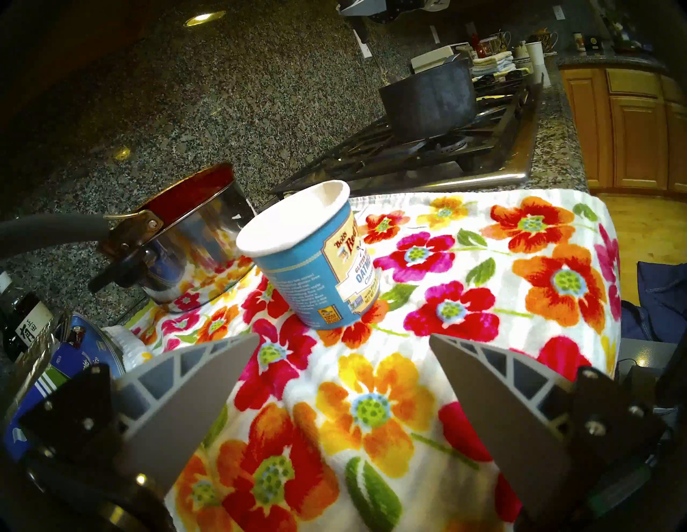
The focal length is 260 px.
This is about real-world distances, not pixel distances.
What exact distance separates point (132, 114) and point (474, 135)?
60.5 cm

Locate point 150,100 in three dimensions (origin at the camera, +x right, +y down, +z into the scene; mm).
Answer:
(-385, -333, 437)

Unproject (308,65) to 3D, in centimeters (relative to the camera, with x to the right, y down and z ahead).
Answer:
(-10.2, -59.9, 70.6)

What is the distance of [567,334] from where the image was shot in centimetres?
11.5

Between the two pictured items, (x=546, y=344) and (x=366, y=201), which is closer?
(x=546, y=344)

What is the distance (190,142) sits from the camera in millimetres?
509

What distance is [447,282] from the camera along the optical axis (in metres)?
0.179

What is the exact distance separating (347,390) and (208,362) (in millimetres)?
87

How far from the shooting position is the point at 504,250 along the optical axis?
178mm

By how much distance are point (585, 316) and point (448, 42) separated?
2.039m

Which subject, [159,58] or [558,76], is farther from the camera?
[558,76]

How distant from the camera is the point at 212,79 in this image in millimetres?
520

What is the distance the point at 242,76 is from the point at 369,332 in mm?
695

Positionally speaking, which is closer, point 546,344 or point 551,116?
point 546,344

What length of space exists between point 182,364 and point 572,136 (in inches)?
18.59

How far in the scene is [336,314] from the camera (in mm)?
180

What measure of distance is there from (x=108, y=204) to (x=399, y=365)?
1.845ft

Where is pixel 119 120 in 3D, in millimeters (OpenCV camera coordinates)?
(-423, -277, 402)

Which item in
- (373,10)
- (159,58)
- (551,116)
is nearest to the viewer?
(373,10)

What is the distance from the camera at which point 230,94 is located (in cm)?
55.6

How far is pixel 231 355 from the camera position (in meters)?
0.094

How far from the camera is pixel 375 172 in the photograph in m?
0.406

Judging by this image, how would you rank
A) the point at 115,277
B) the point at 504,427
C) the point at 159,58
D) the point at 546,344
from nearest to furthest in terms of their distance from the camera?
the point at 504,427, the point at 546,344, the point at 115,277, the point at 159,58
